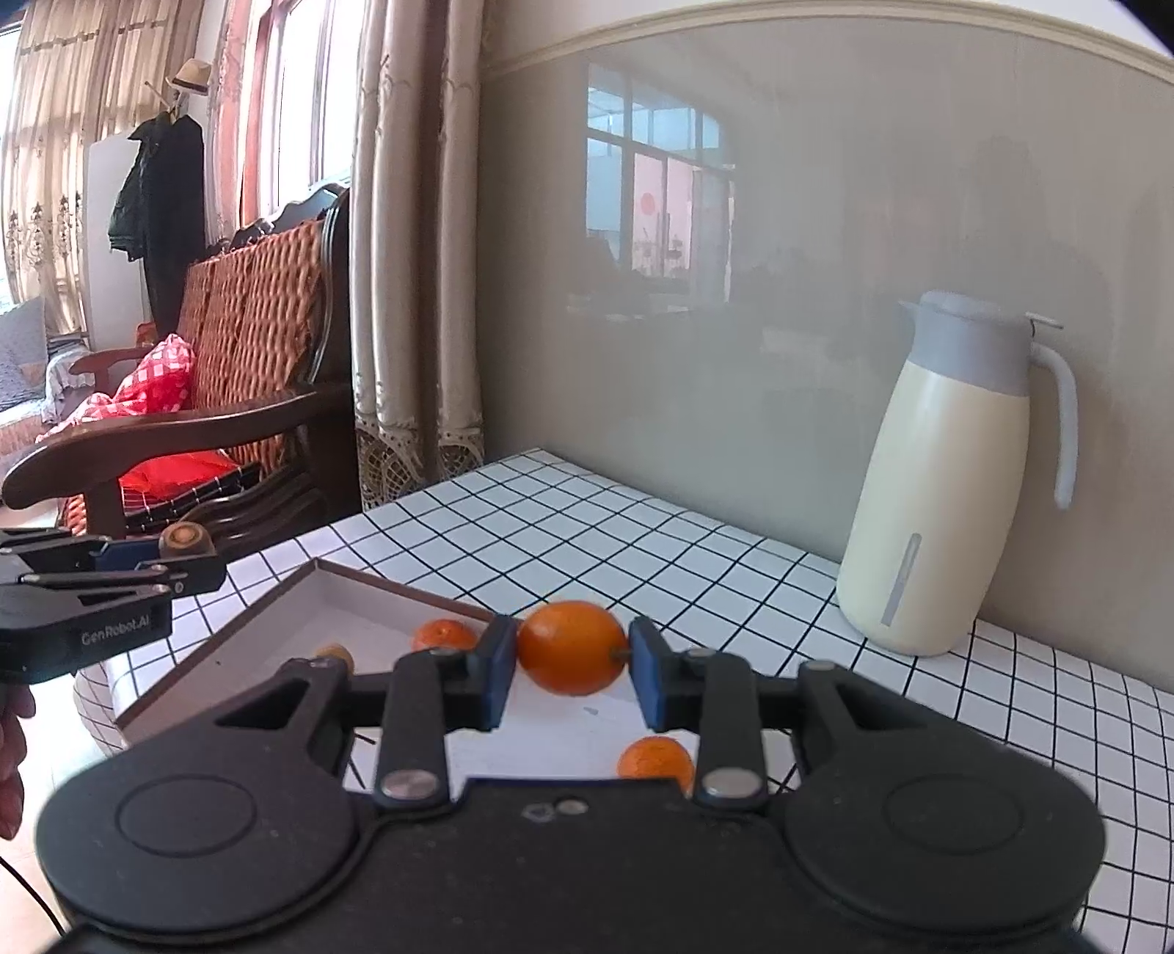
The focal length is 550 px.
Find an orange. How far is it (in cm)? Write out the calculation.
Location: (573, 647)
Edge pixels: (572, 600), (572, 696)
Size in the image = 696 - 600 = 96 px
True size ~ 2.5 cm
Distance from the camera = focal length * true size / size in the image = 550 * 2.5 / 96 = 14.3 cm
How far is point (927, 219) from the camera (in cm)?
35.3
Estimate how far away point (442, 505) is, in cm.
58.5
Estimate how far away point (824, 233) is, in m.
0.422
